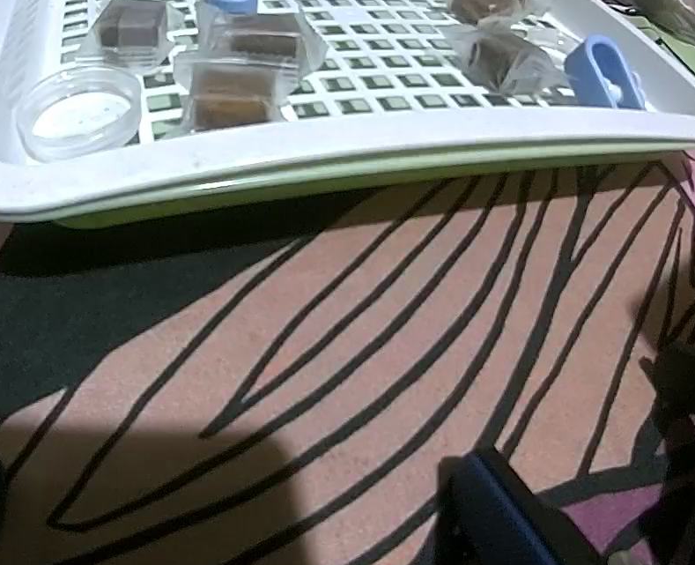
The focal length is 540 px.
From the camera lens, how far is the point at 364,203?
16.9 cm

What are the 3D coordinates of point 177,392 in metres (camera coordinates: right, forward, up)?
(-0.039, 0.120, -0.026)

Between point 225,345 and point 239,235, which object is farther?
point 239,235

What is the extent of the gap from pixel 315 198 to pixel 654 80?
204 mm

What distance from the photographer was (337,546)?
10.5 cm

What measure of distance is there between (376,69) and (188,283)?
0.118 meters

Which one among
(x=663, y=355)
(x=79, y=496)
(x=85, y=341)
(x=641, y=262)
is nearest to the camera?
(x=79, y=496)

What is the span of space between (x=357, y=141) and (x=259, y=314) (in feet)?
0.164

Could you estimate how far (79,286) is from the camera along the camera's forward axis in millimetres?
132

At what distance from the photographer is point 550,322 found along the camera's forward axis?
15.3 cm

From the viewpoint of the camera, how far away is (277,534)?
104mm

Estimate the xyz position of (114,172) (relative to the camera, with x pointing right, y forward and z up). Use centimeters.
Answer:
(-5.1, 11.0, 2.5)

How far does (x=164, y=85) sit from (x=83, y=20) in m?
0.079

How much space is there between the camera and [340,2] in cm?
24.1

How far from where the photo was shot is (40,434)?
10.5 centimetres

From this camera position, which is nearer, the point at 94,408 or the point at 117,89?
the point at 94,408

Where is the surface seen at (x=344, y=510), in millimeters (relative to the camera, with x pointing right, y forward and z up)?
(1, 110, -49)

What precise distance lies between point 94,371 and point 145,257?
0.037 meters

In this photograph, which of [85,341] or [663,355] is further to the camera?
[663,355]

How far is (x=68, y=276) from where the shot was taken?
134 mm

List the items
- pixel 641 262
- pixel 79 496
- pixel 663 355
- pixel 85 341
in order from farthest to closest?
pixel 641 262 > pixel 663 355 > pixel 85 341 > pixel 79 496

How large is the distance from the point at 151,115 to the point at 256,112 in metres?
0.043

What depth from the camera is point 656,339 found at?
157mm
